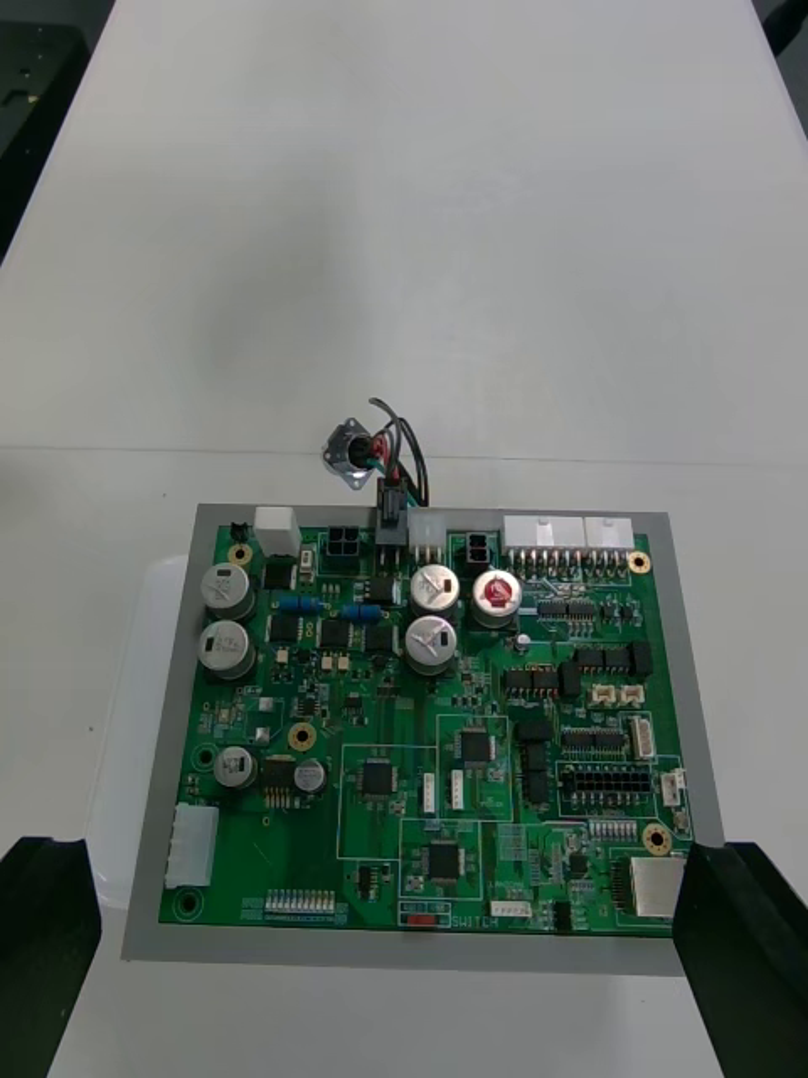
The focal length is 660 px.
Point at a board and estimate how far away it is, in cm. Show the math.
Pixel: (495, 787)
Edges: (189, 725), (677, 737)
Size in the image = sqrt((677 - 189)**2 + (737 - 725)**2) = 488 px
Actual size ~ 17.3 cm
Depth = focal length * actual size / size in the image = 660 * 17.3 / 488 = 23.4 cm
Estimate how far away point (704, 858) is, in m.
0.092
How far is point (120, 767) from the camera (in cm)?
35.9
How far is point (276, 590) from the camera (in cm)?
25.7
